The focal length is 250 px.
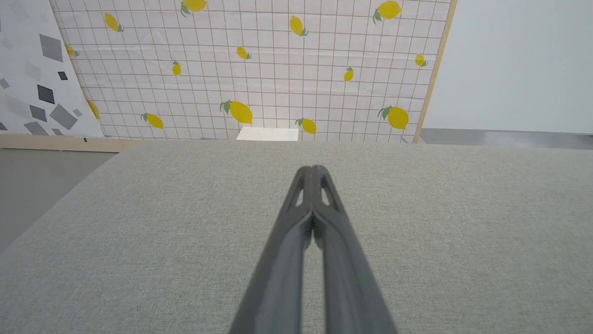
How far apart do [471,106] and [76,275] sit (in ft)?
4.313

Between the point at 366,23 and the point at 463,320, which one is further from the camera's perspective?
the point at 366,23

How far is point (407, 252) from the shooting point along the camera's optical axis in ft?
0.825

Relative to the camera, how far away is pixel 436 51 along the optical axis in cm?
78.7

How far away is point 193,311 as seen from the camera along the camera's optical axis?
0.694 feet

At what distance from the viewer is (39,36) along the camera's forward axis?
0.797 meters

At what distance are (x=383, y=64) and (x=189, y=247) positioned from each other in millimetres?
809

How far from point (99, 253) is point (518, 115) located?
1478 millimetres

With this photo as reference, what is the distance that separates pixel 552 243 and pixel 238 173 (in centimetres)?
38.5

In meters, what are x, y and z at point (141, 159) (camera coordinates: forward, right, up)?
(0.417, -0.257, 0.013)

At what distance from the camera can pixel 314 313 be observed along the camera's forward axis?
0.208 m

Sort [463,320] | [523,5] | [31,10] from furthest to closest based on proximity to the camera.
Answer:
[523,5] > [31,10] > [463,320]

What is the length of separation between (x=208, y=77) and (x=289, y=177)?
68.4 cm

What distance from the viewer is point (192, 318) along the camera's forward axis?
207 millimetres

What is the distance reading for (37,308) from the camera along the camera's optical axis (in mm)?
214

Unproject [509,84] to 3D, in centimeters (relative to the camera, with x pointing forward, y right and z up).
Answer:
(98.3, 88.9, 34.4)

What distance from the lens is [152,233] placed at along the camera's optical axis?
10.96 inches

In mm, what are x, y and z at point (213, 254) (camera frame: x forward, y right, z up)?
(254, -83, -87)

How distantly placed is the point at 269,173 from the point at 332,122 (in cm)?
63.8

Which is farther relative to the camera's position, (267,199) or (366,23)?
(366,23)

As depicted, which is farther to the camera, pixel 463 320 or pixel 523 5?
pixel 523 5

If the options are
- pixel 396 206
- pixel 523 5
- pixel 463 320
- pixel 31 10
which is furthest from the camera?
pixel 523 5

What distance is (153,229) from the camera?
282 millimetres
